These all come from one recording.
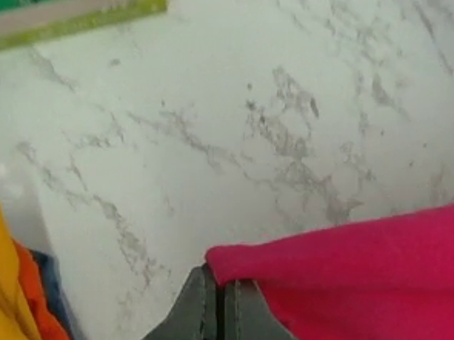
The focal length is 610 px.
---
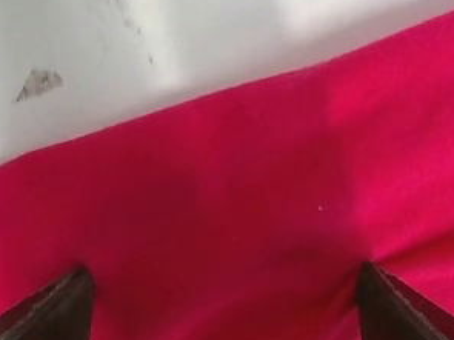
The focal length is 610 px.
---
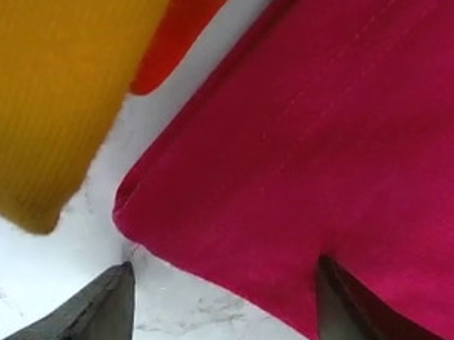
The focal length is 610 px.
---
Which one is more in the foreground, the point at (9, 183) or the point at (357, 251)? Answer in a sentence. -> Between the point at (357, 251) and the point at (9, 183), the nearer to the camera turns out to be the point at (9, 183).
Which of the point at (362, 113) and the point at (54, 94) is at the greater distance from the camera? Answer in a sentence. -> Between the point at (54, 94) and the point at (362, 113), the one that lies farther from the camera is the point at (362, 113).
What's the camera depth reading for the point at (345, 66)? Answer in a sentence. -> The point at (345, 66) has a depth from the camera of 12.4 centimeters.
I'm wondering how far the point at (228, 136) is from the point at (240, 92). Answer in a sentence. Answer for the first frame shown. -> The point at (240, 92) and the point at (228, 136) are 4.5 centimeters apart.
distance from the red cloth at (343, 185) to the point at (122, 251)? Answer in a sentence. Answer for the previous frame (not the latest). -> The segment joining the red cloth at (343, 185) and the point at (122, 251) has a length of 5.5 centimeters.
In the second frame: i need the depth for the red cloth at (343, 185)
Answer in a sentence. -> The distance from the camera to the red cloth at (343, 185) is 13.7 centimeters.
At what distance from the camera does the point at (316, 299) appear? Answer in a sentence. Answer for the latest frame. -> Relative to the camera, the point at (316, 299) sits at a depth of 14.7 centimeters.
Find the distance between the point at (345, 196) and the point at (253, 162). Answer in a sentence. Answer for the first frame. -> The vector from the point at (345, 196) to the point at (253, 162) has a length of 8.4 centimeters.
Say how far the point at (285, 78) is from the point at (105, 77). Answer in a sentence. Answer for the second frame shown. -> The point at (105, 77) lies at a distance from the point at (285, 78) of about 4.1 centimeters.
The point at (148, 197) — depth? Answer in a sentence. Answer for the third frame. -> Seen from the camera, the point at (148, 197) lies at a depth of 13.6 centimeters.
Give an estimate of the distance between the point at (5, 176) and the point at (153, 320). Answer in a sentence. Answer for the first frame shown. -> The Euclidean distance from the point at (5, 176) to the point at (153, 320) measures 17.9 centimeters.
